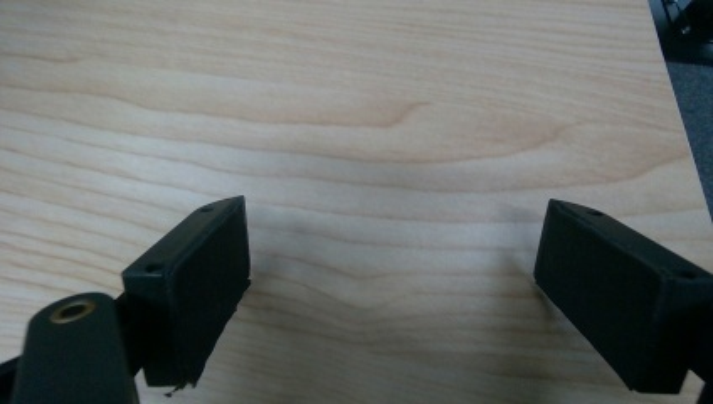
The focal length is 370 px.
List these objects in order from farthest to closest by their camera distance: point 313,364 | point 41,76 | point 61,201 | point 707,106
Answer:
point 707,106
point 41,76
point 61,201
point 313,364

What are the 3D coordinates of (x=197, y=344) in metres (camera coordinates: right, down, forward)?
(-0.029, 0.026, 0.067)

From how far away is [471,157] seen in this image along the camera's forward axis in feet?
0.40

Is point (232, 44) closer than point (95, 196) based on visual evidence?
No

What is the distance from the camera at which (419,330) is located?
0.319 ft

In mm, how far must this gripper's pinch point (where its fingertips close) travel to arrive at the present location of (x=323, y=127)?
41

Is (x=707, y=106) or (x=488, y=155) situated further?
(x=707, y=106)

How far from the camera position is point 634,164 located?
120 millimetres

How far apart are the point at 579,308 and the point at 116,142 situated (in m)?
0.14

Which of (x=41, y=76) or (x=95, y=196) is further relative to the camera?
(x=41, y=76)

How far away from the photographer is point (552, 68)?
0.14 m

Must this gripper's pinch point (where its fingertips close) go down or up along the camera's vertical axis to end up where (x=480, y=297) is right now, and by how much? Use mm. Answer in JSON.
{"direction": "down", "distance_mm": 20}

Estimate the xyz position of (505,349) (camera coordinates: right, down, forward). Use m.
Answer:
(0.039, 0.039, 0.095)

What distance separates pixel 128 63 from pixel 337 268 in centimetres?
11.7

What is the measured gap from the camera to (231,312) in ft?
0.26

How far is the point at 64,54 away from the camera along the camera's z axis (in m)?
0.14

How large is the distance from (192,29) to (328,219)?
10.5 cm

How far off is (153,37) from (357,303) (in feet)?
0.44

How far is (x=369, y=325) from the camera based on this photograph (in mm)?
98

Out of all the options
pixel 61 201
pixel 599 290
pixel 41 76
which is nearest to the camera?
pixel 599 290

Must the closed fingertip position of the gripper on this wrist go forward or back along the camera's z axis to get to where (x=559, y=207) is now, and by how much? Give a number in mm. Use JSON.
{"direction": "back", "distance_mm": 30}

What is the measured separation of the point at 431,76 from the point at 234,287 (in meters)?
0.10

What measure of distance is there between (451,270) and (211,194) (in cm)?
7.7

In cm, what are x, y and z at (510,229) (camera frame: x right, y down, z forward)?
(4.6, 0.8, 11.0)

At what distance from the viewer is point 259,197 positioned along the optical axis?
0.378ft

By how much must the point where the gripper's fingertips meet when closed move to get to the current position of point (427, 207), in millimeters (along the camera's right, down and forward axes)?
(13, -5, 1)

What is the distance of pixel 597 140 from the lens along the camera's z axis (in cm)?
12.4
